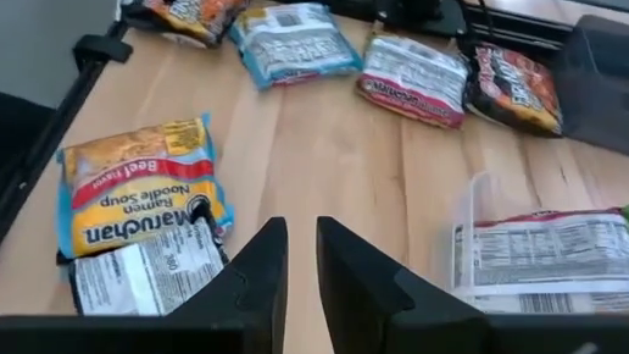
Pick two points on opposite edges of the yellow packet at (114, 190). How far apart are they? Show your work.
Real size ≈ 12.6 cm
Edges: (58, 198), (215, 176)
Apparent size = sqrt((215 - 58)^2 + (198 - 176)^2) = 159 px
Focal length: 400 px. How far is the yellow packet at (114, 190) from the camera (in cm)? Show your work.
Depth = focal length * real size / apparent size = 400 * 12.6 / 159 = 31.7 cm
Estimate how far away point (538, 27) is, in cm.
56.5
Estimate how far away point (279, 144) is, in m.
0.40
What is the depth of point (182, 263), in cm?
26.9
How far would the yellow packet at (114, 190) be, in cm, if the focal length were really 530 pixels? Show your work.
Depth = focal length * real size / apparent size = 530 * 12.6 / 159 = 42.0 cm
